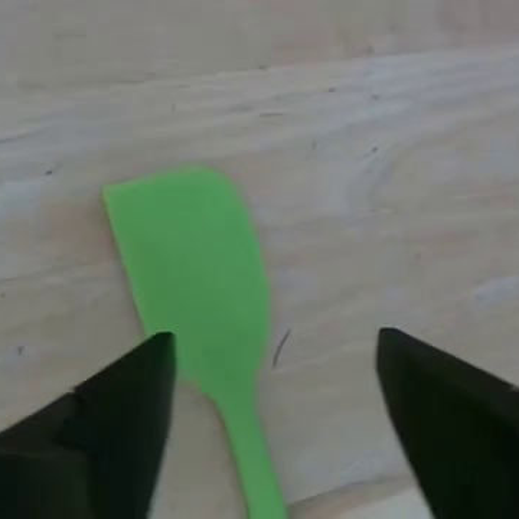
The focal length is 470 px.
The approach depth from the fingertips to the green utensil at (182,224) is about 2.5 centimeters.
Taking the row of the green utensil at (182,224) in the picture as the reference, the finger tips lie below it.
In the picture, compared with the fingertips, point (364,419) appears lower.
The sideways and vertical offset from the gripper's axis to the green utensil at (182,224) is 2.3 centimeters left and 2.3 centimeters up.
